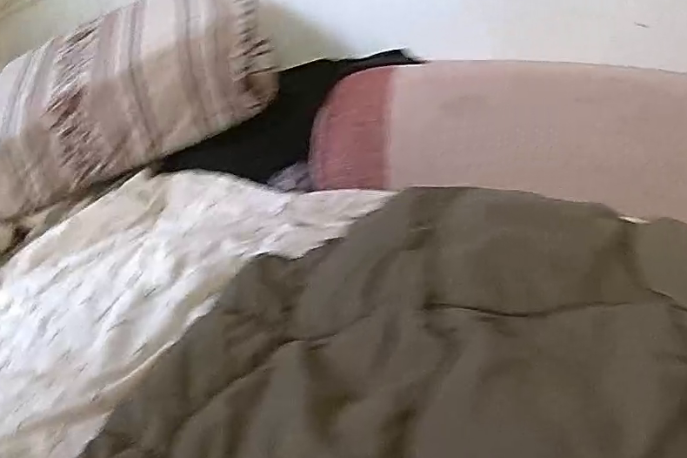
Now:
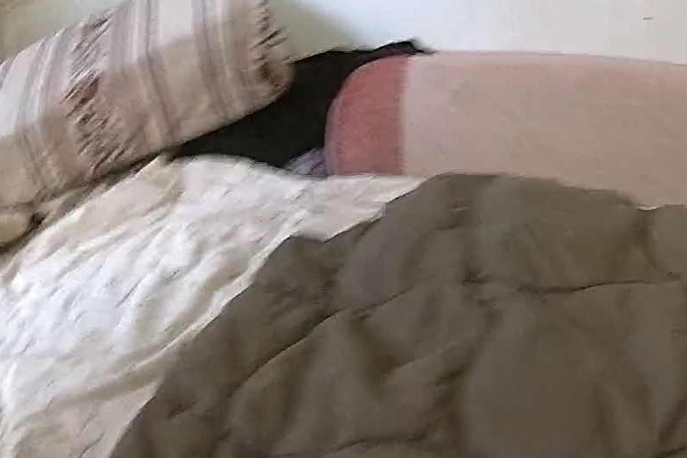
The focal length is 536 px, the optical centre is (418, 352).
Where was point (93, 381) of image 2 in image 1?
[63, 403]
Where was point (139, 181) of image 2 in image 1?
[122, 195]
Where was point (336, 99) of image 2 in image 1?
[321, 111]
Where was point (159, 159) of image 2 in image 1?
[142, 173]
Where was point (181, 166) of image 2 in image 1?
[164, 180]
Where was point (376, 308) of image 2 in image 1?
[331, 337]
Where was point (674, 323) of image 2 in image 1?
[656, 351]
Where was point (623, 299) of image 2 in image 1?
[600, 325]
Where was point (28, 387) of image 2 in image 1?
[1, 408]
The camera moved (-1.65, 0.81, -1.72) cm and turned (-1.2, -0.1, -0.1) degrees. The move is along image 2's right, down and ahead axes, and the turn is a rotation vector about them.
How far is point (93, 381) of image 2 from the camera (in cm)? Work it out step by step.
In image 1: (63, 403)
Lens distortion: too large to triangulate
Depth by eye ~ 33.6 cm
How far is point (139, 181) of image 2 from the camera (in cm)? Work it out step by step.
In image 1: (122, 195)
Lens distortion: too large to triangulate
Depth by eye ~ 62.6 cm
